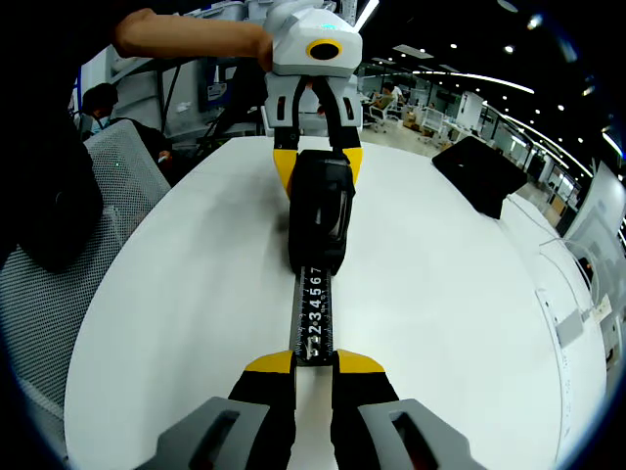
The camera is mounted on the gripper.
> Point [413, 95]: how much farther than point [271, 179] in cm? A rough figure will do. Reply in plain English.
359 cm behind.
> Point [457, 131]: how much farther than point [301, 143] in cm? A rough figure will do. Reply in plain English.
258 cm behind.
> Point [400, 120]: how much farther than point [238, 337] in cm? A rough figure will do. Reply in plain English.
395 cm behind.
> How far away from the viewer does point [216, 357] sit in cm? A rough figure will do. Reply in plain English.
Estimated at 12 cm.
